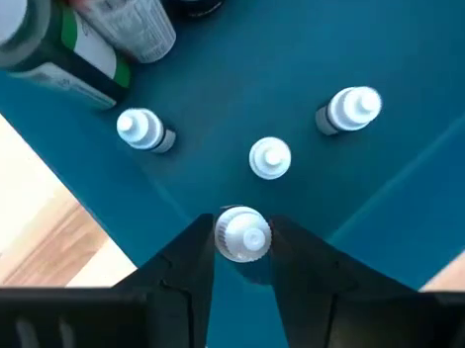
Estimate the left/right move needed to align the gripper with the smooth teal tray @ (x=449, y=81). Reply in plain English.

Seen from the wrist camera, the smooth teal tray @ (x=449, y=81) is offset from the fingertips by 10.9 cm right.

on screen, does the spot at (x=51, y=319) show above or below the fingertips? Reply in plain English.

The spot at (x=51, y=319) appears below the fingertips in the 2D image.

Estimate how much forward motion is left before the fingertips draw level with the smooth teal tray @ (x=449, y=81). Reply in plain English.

For the fingertips to be even with the smooth teal tray @ (x=449, y=81), the arm must advance 7.1 cm.

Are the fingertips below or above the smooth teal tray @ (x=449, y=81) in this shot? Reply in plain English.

In the shot, the fingertips are below the smooth teal tray @ (x=449, y=81).

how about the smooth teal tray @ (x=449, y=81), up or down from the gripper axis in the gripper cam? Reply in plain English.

In this camera frame, the fingers aim at the smooth teal tray @ (x=449, y=81) once they move up.

